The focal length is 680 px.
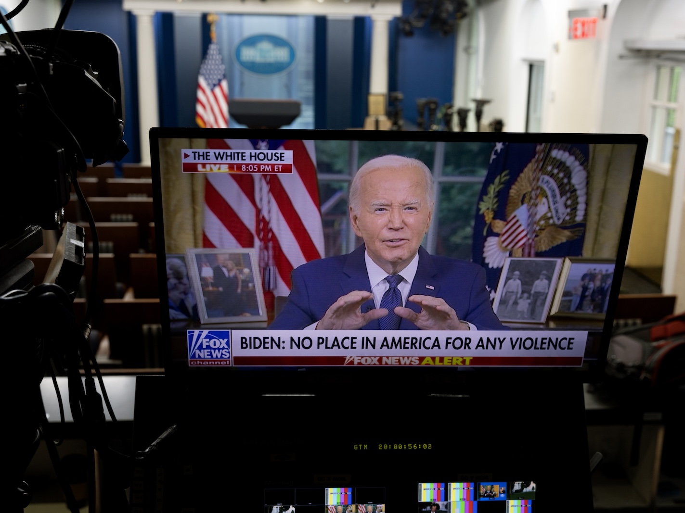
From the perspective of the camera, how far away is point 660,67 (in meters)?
7.06

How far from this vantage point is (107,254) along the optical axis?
4475 mm

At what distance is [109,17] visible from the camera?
12.2 m

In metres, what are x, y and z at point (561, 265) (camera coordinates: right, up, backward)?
(0.43, -0.02, -1.33)

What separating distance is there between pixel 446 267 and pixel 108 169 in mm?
7359

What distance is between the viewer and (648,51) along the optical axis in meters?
7.16

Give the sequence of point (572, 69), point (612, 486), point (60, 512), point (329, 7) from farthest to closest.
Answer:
point (329, 7)
point (572, 69)
point (612, 486)
point (60, 512)

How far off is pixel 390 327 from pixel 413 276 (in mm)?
111

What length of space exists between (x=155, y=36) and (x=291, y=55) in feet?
8.28

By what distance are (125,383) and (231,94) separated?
11556mm

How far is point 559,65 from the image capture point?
880cm

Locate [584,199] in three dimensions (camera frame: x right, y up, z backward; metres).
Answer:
(0.46, 0.11, -1.30)

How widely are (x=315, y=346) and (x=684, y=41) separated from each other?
20.1 feet

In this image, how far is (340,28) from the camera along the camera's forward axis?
12719mm

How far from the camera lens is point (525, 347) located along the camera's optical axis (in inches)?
53.8

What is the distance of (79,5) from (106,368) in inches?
419

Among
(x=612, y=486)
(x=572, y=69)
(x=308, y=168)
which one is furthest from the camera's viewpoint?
(x=572, y=69)

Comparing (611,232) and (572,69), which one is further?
(572,69)

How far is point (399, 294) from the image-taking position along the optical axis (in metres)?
1.32

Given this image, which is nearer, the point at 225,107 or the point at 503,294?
the point at 503,294

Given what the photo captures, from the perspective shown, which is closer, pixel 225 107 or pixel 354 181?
pixel 354 181

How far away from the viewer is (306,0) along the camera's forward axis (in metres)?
10.9

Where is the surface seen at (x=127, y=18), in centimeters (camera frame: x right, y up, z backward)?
(-390, 432, -1229)
